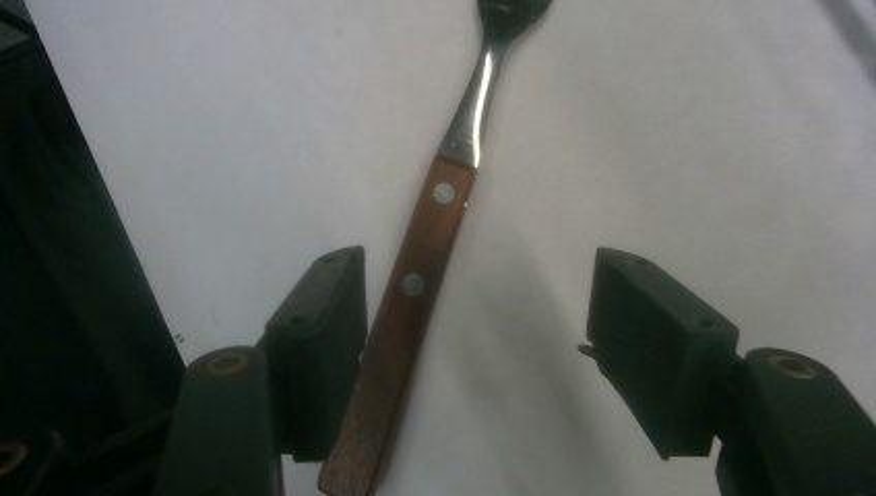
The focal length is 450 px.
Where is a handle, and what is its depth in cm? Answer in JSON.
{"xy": [356, 459], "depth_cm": 12.2}
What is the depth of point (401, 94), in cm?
13.8
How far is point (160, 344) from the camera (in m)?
0.189
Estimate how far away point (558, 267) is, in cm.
13.2
